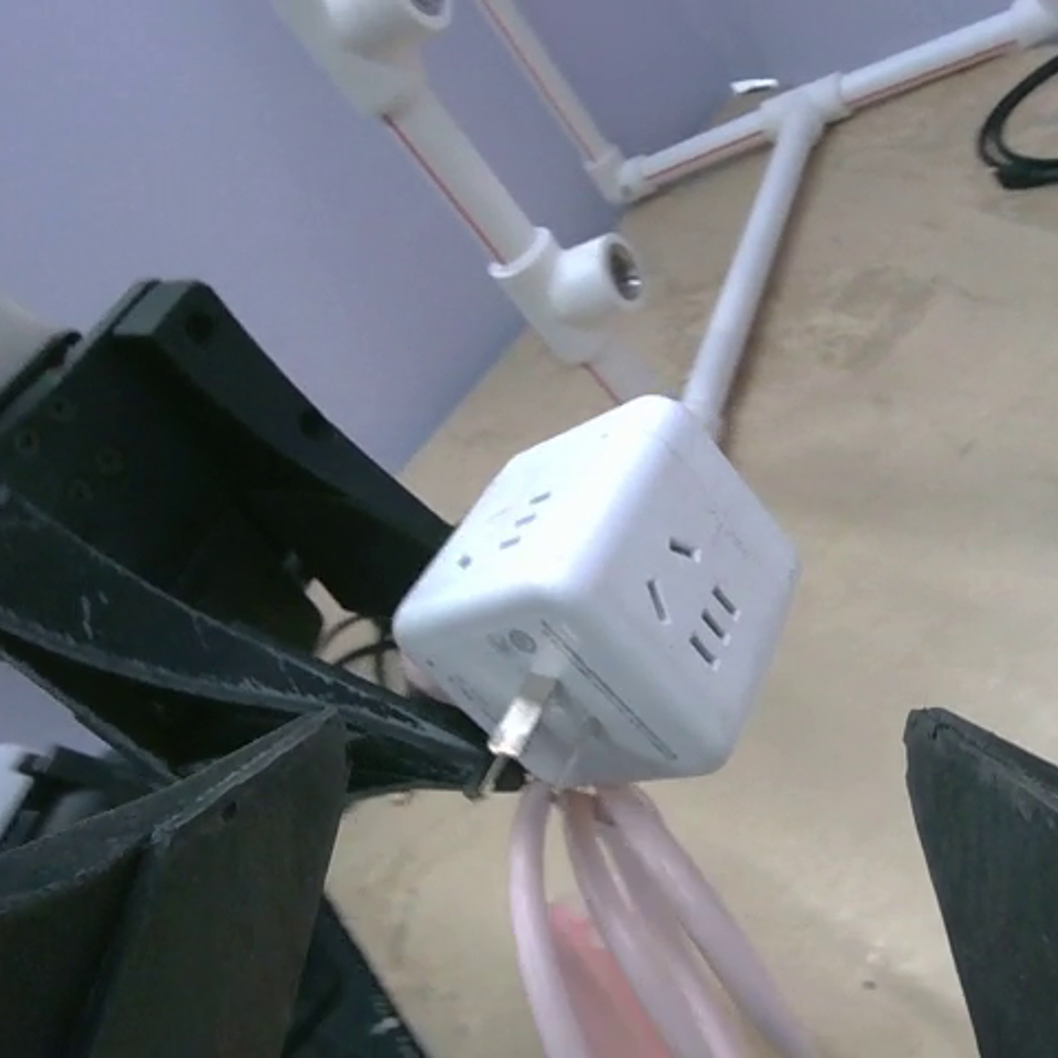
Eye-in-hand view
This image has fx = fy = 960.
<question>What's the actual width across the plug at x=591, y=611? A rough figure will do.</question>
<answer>7 cm</answer>
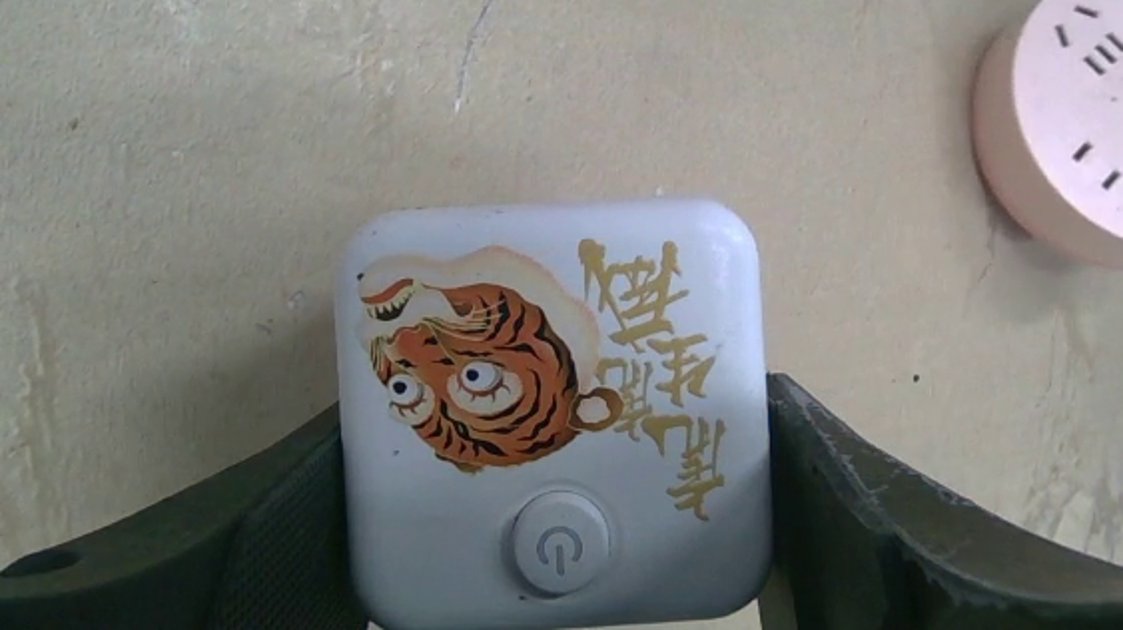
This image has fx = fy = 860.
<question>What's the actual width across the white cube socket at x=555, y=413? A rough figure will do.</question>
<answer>5 cm</answer>
